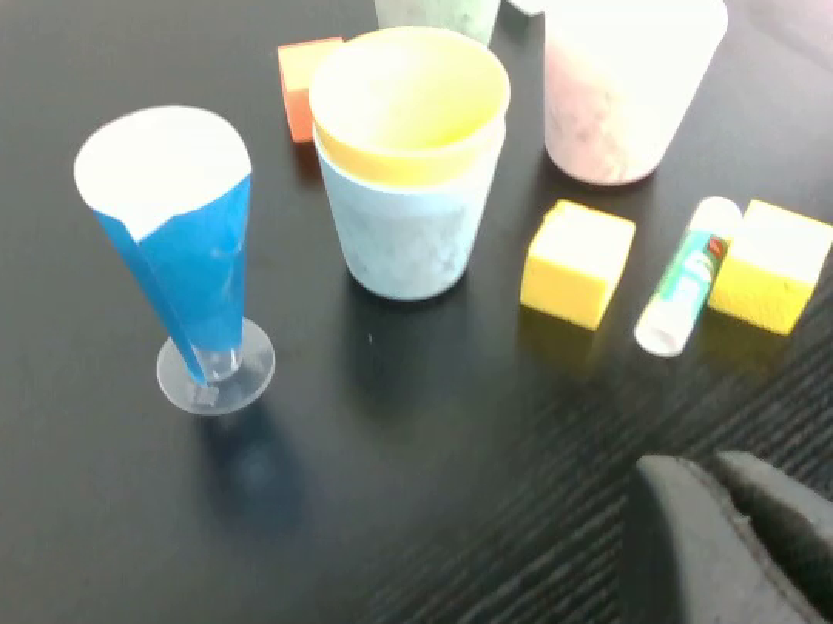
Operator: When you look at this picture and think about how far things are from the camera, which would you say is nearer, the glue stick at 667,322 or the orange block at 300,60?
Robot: glue stick
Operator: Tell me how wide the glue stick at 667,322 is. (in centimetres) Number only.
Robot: 2.0
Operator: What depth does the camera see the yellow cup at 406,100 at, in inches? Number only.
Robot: 15.9
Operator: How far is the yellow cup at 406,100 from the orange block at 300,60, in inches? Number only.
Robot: 4.2
